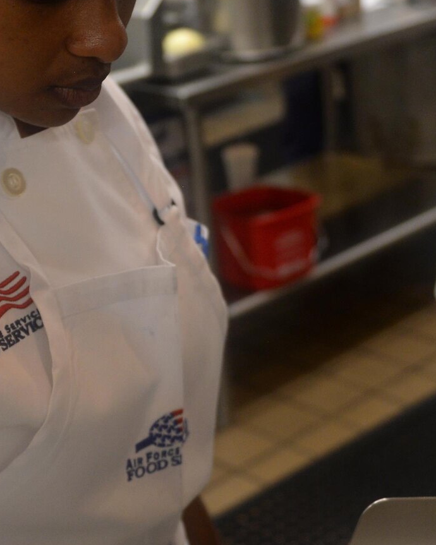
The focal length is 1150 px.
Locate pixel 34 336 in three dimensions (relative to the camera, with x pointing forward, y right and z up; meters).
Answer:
(0.92, -0.15, -0.05)

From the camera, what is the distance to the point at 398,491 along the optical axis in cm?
280

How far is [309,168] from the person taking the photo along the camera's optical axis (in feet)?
13.9

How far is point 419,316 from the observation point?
3812 mm

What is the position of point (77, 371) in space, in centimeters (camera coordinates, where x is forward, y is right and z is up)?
(93, -12, -8)

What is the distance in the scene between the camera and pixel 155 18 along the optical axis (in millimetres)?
2968

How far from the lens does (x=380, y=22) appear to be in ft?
11.6

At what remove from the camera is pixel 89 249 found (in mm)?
1017

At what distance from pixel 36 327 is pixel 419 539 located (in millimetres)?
382

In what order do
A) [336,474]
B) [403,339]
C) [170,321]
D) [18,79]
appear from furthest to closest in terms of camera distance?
[403,339]
[336,474]
[170,321]
[18,79]

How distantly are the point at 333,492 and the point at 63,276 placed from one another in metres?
1.99

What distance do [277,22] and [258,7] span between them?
0.07 m

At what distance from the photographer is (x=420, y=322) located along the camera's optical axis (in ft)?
12.4

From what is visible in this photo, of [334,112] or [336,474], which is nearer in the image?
[336,474]

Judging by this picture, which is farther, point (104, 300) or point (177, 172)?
point (177, 172)

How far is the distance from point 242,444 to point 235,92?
95cm

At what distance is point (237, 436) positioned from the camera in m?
3.16

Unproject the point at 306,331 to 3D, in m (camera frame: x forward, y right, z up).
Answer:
(3.77, 0.29, -0.19)

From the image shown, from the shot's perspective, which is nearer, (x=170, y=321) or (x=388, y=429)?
(x=170, y=321)

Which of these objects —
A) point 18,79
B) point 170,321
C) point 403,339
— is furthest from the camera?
point 403,339

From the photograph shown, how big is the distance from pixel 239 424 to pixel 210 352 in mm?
2095

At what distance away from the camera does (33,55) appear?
32.8 inches

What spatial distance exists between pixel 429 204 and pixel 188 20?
1.09 metres
